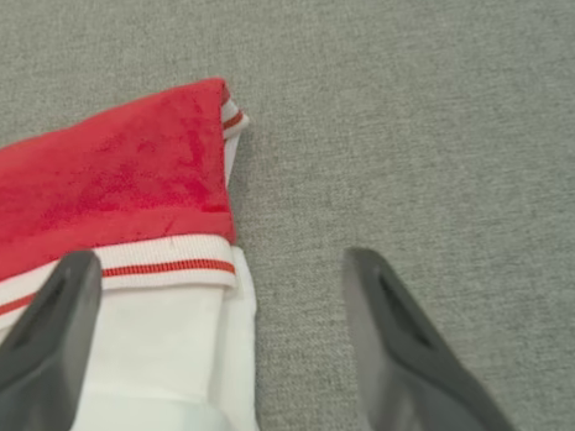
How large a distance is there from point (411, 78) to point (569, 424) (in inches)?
4.82

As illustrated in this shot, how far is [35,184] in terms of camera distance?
0.198 metres

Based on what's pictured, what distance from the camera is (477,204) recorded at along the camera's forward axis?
0.643 feet

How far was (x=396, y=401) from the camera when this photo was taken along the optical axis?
0.087 metres

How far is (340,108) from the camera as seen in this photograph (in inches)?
8.63

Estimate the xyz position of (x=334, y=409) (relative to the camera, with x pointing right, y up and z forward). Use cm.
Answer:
(1.2, -5.2, 16.5)

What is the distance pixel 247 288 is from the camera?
18.1 cm

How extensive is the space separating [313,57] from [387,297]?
15.4cm

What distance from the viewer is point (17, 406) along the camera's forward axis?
0.073 metres

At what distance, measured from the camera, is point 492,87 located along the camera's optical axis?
0.221 m

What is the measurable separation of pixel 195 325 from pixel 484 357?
7.9cm

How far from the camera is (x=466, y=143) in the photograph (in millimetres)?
209

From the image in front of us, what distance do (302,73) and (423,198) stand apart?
0.068 metres

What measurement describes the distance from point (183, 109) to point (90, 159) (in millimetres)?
36

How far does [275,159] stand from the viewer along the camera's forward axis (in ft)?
0.684

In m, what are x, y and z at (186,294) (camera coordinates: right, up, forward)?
(-0.031, -0.024, 0.179)

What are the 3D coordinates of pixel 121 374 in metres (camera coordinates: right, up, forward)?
(-0.047, -0.045, 0.166)

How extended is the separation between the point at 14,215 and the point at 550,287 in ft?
0.554
